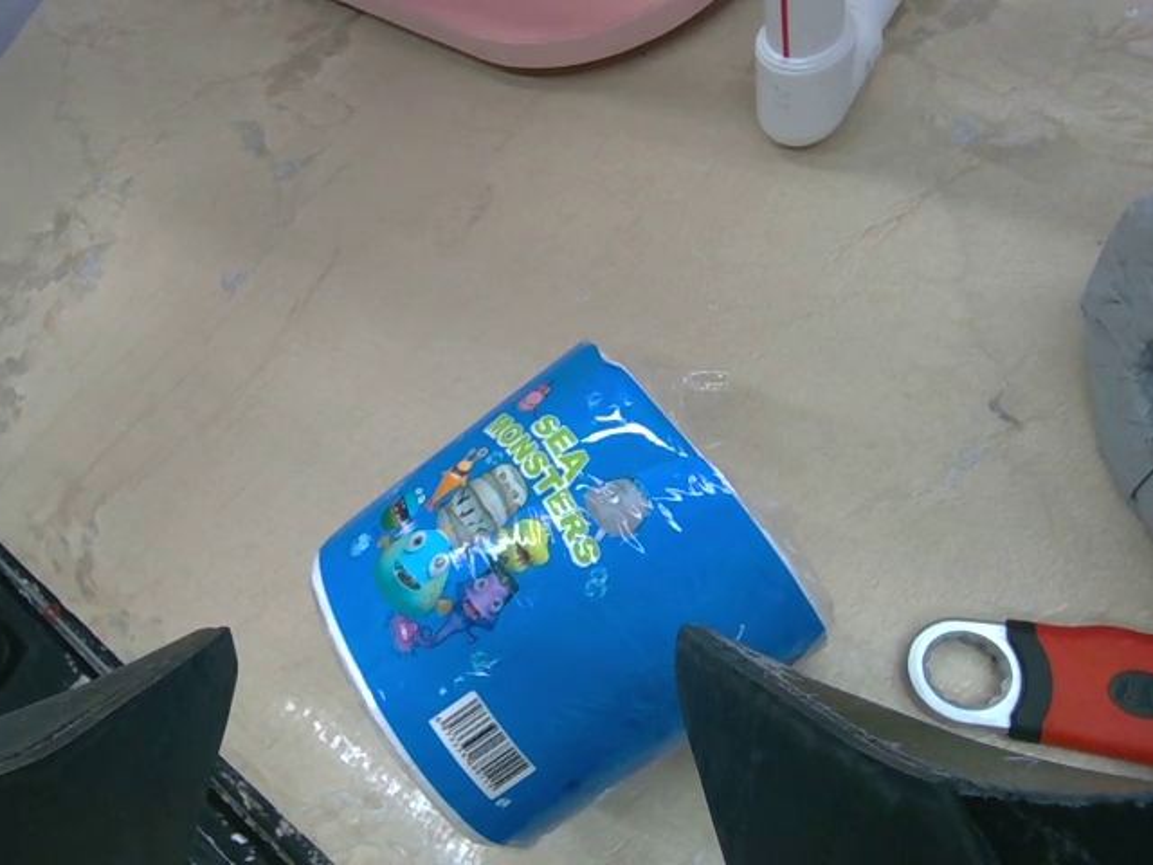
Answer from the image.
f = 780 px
If I nudge the blue printed roll at [512, 581] closer to the grey-wrapped paper towel roll at [1150, 283], which way does it travel in the photo, left or right? Right.
The arm sets a ruler down so it separates the grey-wrapped paper towel roll at [1150, 283] from the blue printed roll at [512, 581]. Which side of the ruler is the grey-wrapped paper towel roll at [1150, 283] on in the image, left or right? Right.
